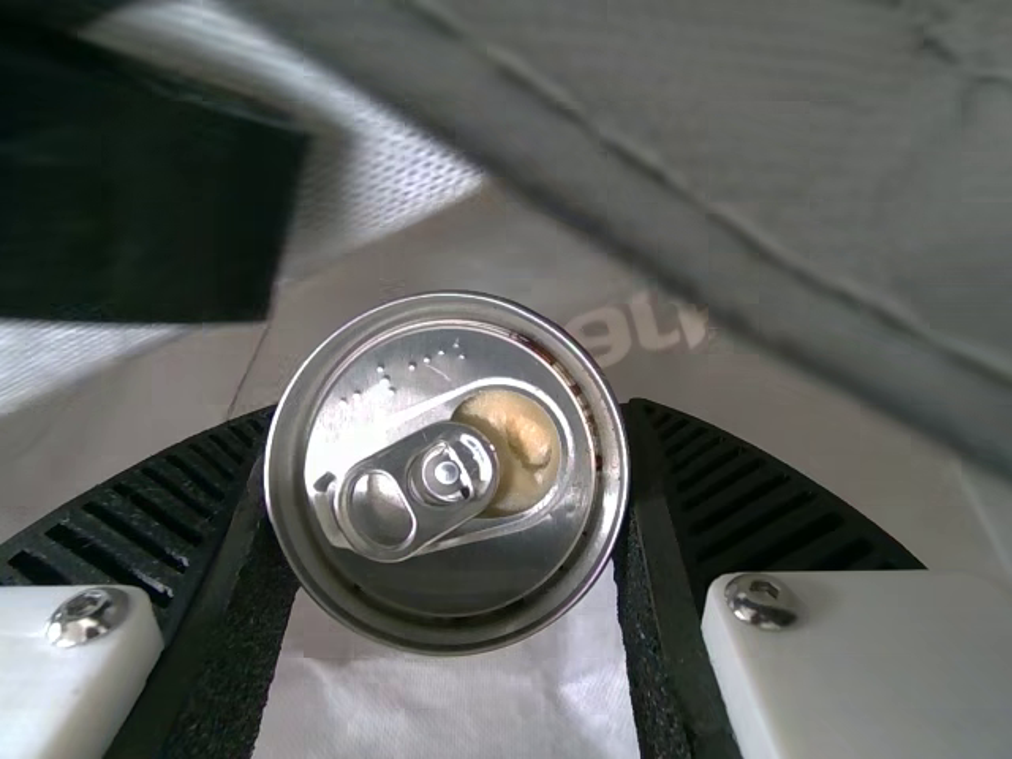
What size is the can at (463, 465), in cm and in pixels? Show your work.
Actual size: about 5.3 cm
Edge pixels: (287, 554), (611, 392)
Size in the image = sqrt((611 - 287)^2 + (554 - 392)^2) = 362 px
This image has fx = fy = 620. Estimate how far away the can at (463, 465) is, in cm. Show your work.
Depth = focal length * actual size / size in the image = 620 * 5.3 / 362 = 9.1 cm
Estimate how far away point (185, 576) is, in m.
0.07
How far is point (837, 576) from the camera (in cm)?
6.6
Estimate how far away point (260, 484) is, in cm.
9.3
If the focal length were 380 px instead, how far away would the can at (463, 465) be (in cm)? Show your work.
Depth = focal length * actual size / size in the image = 380 * 5.3 / 362 = 5.6 cm
